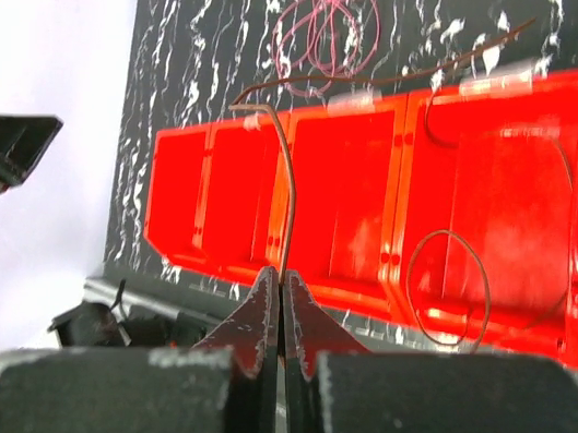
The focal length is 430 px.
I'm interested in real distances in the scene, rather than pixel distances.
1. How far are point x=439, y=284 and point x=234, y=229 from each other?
Somewhere around 0.237 metres.
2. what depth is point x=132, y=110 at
Its depth is about 0.794 metres.
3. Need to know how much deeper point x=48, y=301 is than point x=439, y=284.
Around 0.449 metres, I think.
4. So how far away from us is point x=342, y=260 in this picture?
0.436 metres or so.
